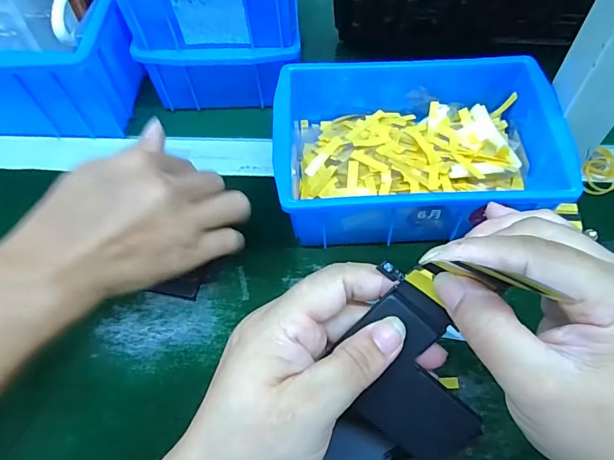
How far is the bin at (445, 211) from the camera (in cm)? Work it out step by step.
Endpoints: (272, 157), (576, 145)
Actual size ≈ 23.4 cm
Size in the image = sqrt((576 - 272)^2 + (157 - 145)^2) = 304 px
Focal length ≈ 440 px
Distance from the camera = focal length * actual size / size in the image = 440 * 23.4 / 304 = 33.9 cm
